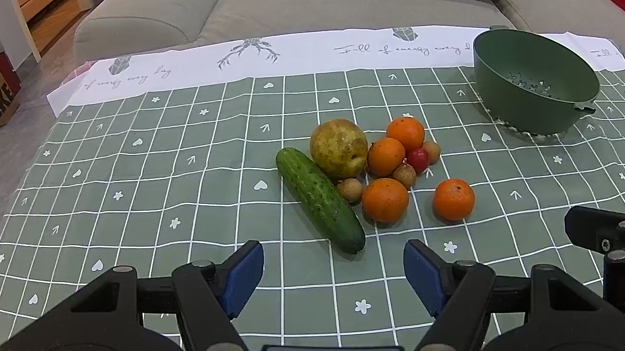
Q: Not the length, the width: how wide is the cucumber at pixel (305, 179)? Roughly is fine.
A: Something like 0.04 m.
Q: Please estimate how far the small red fruit at pixel (418, 158) lies from the cucumber at pixel (305, 179). Roughly is fine.
A: About 0.13 m, straight-line.
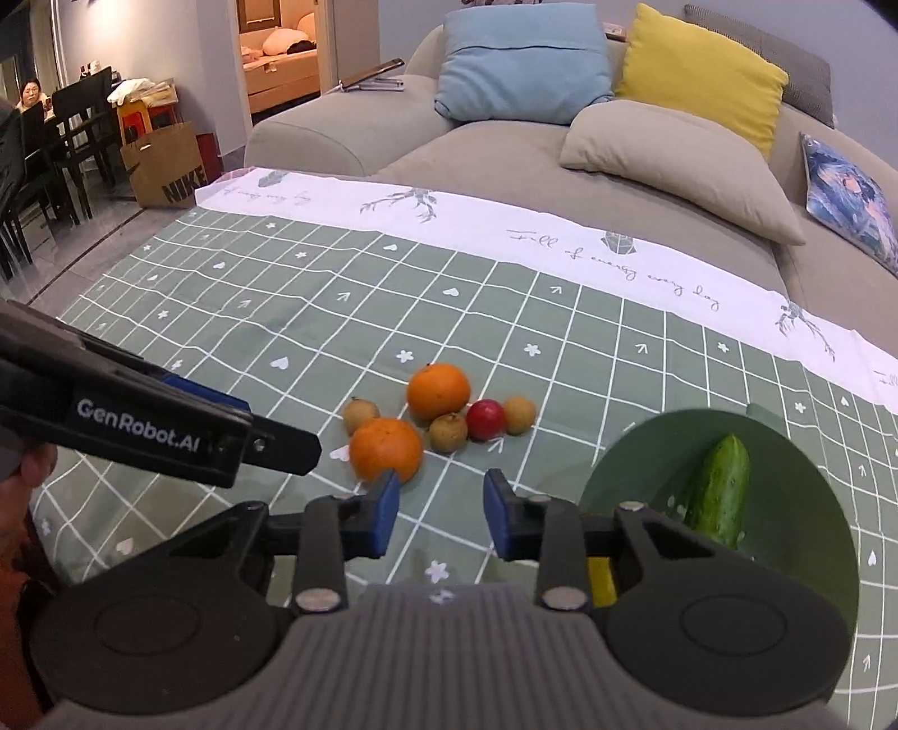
Q: Please estimate how far the small orange at pixel (381, 445) lies from the red fruit at pixel (484, 419). Roughly is fine.
A: About 0.07 m, straight-line.
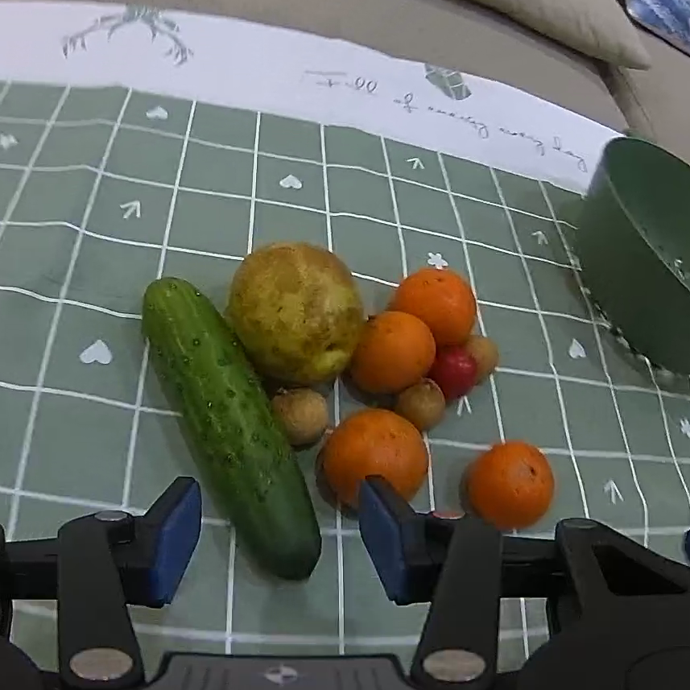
Q: Please estimate how far the cucumber at pixel (252, 476) lies from the small red fruit at pixel (453, 370). Roughly is fine.
A: About 0.12 m, straight-line.
